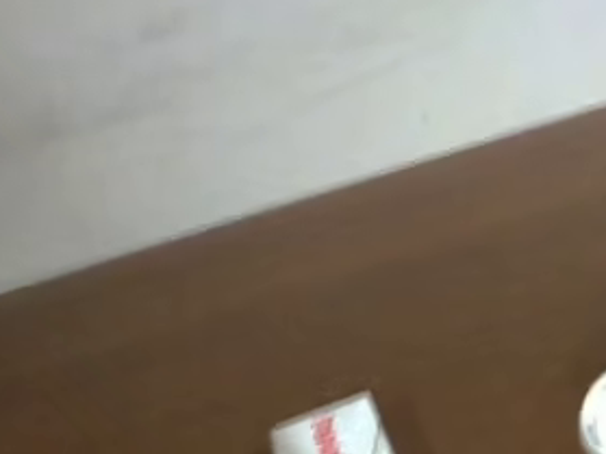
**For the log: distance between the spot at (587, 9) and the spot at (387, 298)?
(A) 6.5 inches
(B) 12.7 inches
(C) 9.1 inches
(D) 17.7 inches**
B

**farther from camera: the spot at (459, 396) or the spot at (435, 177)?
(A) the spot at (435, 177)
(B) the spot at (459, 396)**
A

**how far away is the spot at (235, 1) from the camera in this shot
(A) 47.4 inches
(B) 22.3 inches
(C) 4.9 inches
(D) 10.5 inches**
B

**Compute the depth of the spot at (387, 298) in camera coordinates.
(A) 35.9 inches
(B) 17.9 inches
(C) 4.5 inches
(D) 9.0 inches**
B

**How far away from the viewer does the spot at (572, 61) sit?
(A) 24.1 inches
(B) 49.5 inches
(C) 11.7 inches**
A

